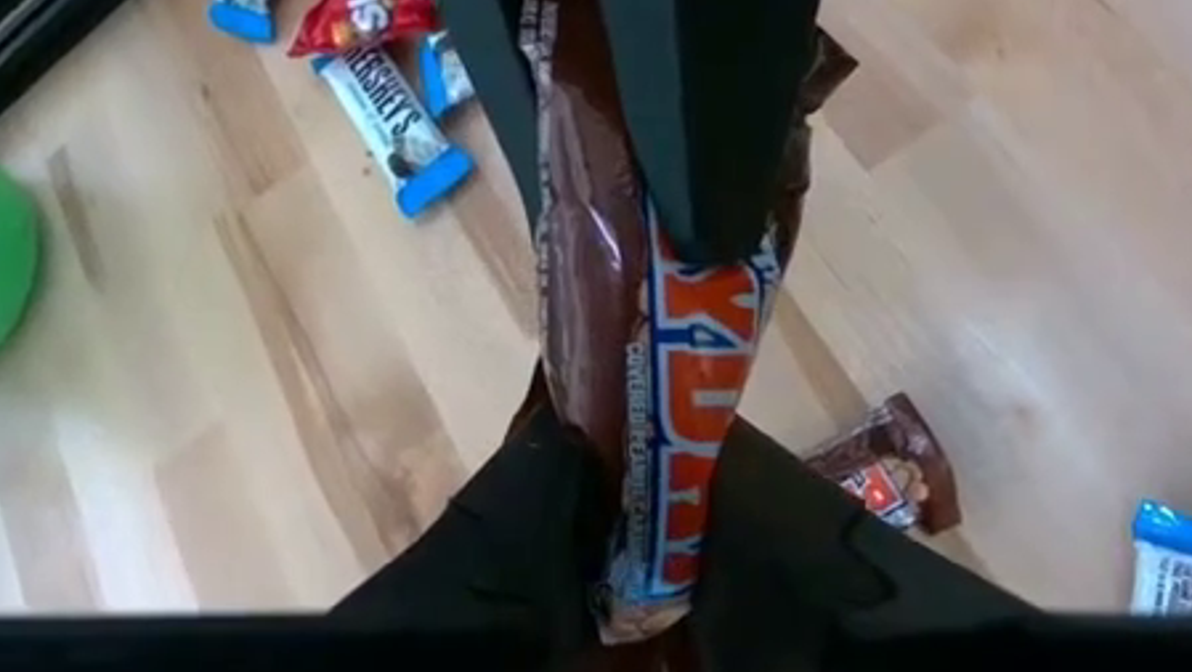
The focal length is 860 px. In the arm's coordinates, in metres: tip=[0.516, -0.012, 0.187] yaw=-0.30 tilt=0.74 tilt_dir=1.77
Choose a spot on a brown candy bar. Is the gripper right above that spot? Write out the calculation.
Brown candy bar: at (885, 460)
Spot straight below the gripper: (822, 496)
Error right in the picture ~ 0.020 m
Error up in the picture ~ 0.009 m
Picture right, in the arm's axes = (cos(yaw), sin(yaw)) = (cos(-0.30), sin(-0.30)) = (0.955, -0.296)
Picture up, in the arm's axes = (-sin(yaw), cos(yaw)) = (0.296, 0.955)
Move = error right * picture right + error up * picture up = 0.020 * (0.955, -0.296) + 0.009 * (0.296, 0.955) = (0.022, 0.003) m
New position = tip + move = (0.516, -0.012) + (0.022, 0.003) = (0.538, -0.009) m
Distance to move = sqrt(0.022**2 + 0.003**2) = 0.022 m
Lined up (within 0.02 m)? 0.022 >= 0.02, so no
